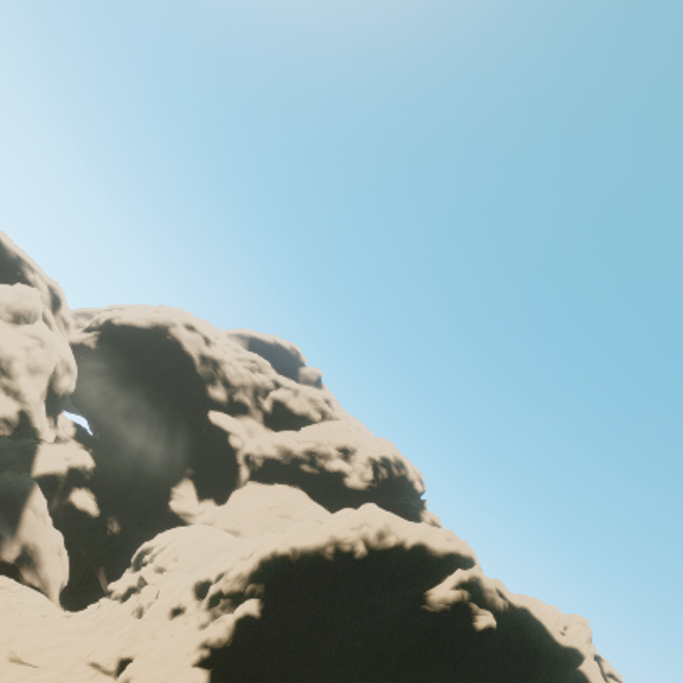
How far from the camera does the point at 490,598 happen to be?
37.8 m

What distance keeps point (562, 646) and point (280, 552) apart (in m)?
22.0

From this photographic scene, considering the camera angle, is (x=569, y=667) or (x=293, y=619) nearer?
(x=293, y=619)

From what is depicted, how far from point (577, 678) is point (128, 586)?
140ft

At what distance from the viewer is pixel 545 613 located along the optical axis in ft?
177

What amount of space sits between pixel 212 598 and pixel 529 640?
2319 cm

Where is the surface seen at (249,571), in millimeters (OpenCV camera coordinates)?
(-6793, 16623, 39122)

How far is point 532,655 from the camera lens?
130ft

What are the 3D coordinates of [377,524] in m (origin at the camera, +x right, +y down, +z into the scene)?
(2.48, 13.26, 39.67)

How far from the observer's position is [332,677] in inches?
1429

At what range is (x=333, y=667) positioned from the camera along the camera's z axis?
36164 mm

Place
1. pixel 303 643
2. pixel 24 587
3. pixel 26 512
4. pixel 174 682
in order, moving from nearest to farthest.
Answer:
pixel 174 682
pixel 303 643
pixel 24 587
pixel 26 512

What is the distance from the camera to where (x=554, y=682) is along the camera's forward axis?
138 feet

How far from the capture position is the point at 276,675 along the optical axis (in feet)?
118

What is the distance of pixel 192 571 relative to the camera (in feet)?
174

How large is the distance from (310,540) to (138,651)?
1384 centimetres

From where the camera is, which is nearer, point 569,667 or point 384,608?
point 384,608

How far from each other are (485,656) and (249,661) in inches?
608

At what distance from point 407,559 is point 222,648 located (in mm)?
13801

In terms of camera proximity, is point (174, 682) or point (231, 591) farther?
point (231, 591)

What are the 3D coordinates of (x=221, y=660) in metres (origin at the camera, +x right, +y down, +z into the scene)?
(-8.10, 21.09, 35.78)

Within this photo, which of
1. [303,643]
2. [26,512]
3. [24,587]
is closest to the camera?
[303,643]

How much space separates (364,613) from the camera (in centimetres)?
3749
